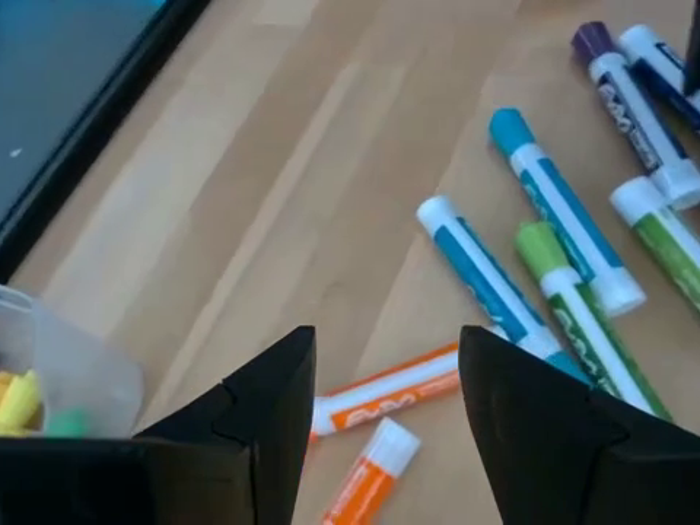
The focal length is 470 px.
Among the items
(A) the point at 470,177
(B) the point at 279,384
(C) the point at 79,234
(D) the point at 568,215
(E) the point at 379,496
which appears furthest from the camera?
(C) the point at 79,234

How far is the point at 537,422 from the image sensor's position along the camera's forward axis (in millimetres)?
70

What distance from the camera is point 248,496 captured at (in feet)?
0.191

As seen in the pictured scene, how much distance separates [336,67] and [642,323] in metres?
0.239

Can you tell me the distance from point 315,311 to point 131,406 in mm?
108

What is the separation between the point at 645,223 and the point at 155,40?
35.5 centimetres

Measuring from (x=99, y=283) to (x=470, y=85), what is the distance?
10.11 inches

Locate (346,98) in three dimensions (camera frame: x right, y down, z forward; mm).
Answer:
(-3, -106, 307)

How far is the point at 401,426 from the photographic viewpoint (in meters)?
0.203

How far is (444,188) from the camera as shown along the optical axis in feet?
0.856

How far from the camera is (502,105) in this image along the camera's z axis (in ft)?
0.913

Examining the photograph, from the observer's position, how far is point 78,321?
10.76 inches

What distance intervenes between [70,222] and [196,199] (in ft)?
0.308

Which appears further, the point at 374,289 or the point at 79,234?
the point at 79,234

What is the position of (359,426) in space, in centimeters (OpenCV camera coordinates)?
(0.4, 7.4, 21.3)

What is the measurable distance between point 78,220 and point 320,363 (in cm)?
20.2

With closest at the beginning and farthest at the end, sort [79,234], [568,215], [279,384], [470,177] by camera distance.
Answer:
[279,384]
[568,215]
[470,177]
[79,234]

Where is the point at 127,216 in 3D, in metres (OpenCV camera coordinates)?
(-0.146, -0.030, 0.303)

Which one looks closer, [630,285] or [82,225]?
[630,285]

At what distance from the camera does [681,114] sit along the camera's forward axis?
24.4cm

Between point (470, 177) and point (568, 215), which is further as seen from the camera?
point (470, 177)

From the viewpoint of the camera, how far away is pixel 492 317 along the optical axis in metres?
0.211

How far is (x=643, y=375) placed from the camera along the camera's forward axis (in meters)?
0.191
